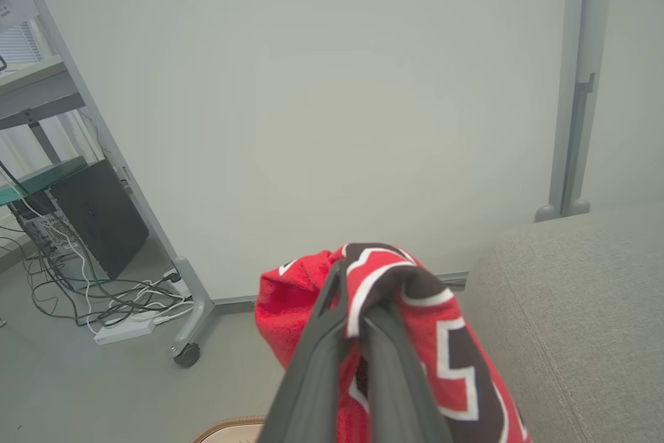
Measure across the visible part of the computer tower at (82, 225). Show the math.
Real size ≈ 46.2 cm
Edges: (56, 180), (113, 278)
Size in the image = √((113 − 56)² + (278 − 180)²) = 113 px
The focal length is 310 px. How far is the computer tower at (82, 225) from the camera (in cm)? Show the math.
Distance = focal length × real size ÷ size in the image = 310 × 46.2 ÷ 113 = 126.7 cm
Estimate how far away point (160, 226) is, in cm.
81.8
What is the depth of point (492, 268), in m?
0.428
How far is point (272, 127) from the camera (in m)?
0.663
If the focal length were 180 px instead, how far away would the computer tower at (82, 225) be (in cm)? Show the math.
Distance = focal length × real size ÷ size in the image = 180 × 46.2 ÷ 113 = 73.6 cm
